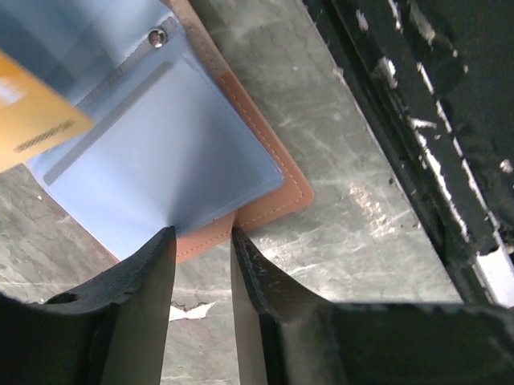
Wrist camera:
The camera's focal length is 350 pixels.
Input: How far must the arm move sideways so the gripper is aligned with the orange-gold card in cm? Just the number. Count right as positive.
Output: -6.0
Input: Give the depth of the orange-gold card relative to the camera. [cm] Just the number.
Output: 10.6
